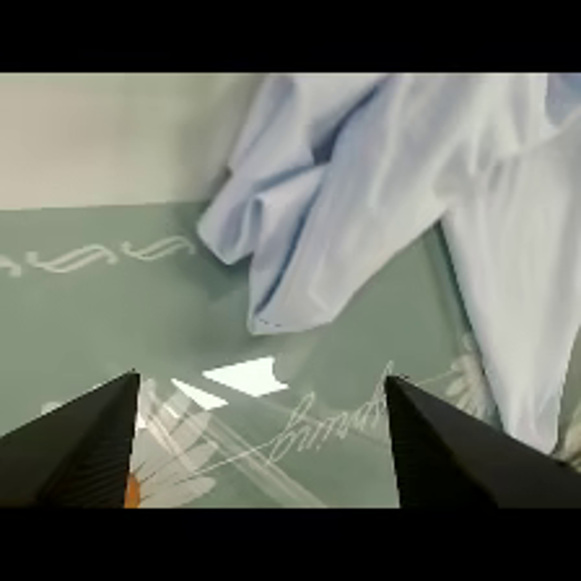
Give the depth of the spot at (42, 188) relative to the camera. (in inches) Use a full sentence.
The z-distance from the camera to the spot at (42, 188) is 8.3 in.

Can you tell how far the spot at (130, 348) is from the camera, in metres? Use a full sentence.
From the viewpoint of this photo, the spot at (130, 348) is 0.252 m away.

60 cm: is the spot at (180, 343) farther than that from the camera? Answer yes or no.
No.

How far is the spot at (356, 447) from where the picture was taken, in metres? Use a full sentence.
The estimated depth of the spot at (356, 447) from the camera is 0.381 m.

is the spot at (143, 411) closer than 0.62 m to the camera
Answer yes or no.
Yes.

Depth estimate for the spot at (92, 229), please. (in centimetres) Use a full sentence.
From the lens, the spot at (92, 229) is about 22.6 cm away.

